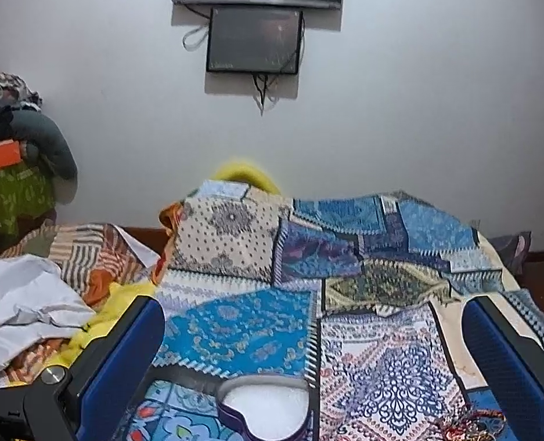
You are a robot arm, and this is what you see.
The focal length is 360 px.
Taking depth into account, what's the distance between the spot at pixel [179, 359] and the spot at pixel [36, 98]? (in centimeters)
~161.6cm
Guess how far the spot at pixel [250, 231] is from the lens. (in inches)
31.2in.
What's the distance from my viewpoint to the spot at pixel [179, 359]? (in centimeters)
The depth is 40.3cm.
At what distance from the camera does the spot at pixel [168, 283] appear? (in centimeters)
70.2cm, roughly.
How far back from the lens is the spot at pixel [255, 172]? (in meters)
1.647m.
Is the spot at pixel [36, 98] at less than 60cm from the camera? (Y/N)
N
